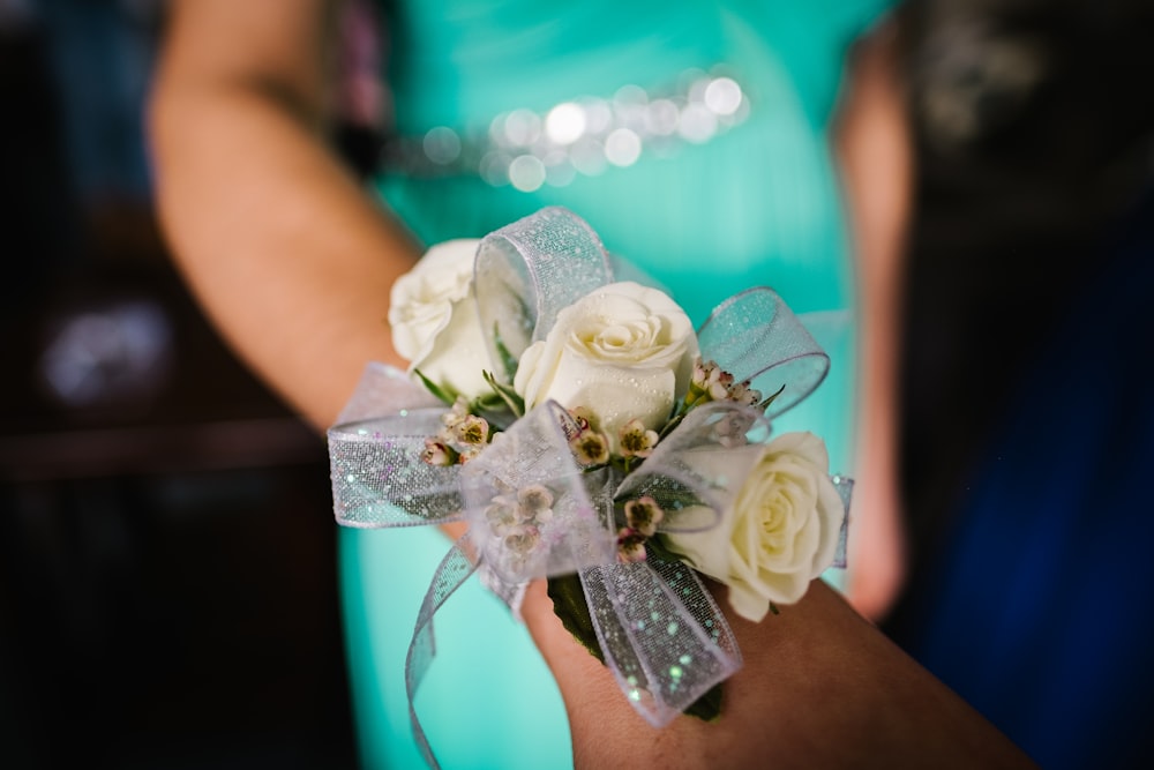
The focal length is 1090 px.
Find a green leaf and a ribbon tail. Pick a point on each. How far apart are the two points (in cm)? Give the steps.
Green leaf: at (587, 634), depth ≈ 28.3 cm
Ribbon tail: at (659, 634), depth ≈ 27.3 cm
Gap across the image ≈ 1.8 cm
Depth gap = 28.3 - 27.3 = 1.0 cm
Total distance = √(gap across the image² + depth gap²) = √(1.8² + 1.0²) = 2.1 cm
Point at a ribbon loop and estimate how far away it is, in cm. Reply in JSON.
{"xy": [534, 502], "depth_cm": 27.2}
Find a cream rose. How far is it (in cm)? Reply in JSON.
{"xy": [772, 528], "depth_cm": 26.0}
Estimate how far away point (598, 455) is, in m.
0.275
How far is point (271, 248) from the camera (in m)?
0.418
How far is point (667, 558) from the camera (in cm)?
28.0
